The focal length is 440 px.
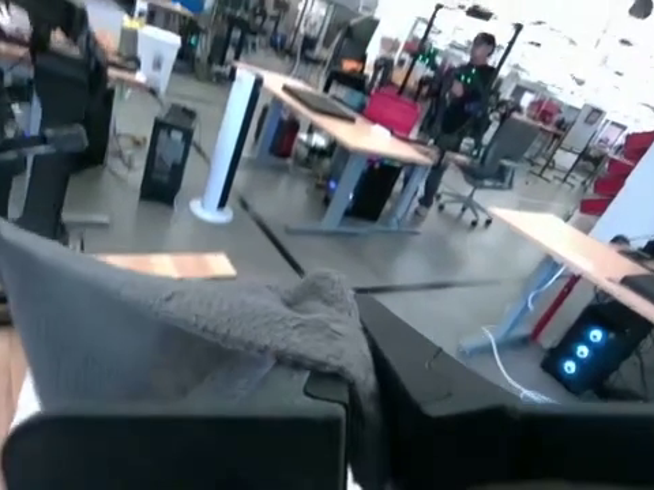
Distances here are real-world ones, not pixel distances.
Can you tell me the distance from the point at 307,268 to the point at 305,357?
110.63 inches

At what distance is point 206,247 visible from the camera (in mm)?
2705

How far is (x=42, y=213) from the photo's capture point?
597 millimetres

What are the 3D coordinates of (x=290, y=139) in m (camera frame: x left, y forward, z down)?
(0.368, 4.395, -1.054)

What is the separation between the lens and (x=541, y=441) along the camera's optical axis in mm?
36

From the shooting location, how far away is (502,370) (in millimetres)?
2671

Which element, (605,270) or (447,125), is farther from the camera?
(447,125)

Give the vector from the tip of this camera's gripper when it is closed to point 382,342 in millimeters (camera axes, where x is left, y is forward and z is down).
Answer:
(-6, -31, -2)

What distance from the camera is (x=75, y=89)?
545mm

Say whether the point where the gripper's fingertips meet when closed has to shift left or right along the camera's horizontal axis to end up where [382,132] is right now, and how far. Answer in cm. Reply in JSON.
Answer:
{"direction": "right", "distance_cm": 44.5}

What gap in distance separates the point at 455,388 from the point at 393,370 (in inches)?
0.40

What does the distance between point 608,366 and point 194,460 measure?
10.543 feet

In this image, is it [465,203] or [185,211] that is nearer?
[185,211]

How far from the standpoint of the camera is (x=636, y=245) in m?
3.129

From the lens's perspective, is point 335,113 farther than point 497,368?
Yes

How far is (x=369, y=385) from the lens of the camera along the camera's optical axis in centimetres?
7.4

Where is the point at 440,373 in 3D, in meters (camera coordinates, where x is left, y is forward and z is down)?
(-0.017, 0.067, 0.019)

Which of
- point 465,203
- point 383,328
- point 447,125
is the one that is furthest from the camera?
point 465,203

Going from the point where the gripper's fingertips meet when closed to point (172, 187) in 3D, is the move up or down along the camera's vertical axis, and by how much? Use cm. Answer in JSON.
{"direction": "up", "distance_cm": 43.7}

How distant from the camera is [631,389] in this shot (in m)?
2.889

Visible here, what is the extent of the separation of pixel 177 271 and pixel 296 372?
0.959m

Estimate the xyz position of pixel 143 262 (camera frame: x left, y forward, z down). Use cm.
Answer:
(41.0, 96.0, 3.8)

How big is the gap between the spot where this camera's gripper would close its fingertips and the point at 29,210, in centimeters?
63.7

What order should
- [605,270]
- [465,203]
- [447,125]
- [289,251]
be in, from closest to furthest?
[605,270]
[289,251]
[447,125]
[465,203]

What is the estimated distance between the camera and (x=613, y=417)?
3.7 cm

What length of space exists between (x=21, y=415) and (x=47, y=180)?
12.57 inches

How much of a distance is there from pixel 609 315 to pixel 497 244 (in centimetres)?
215.4
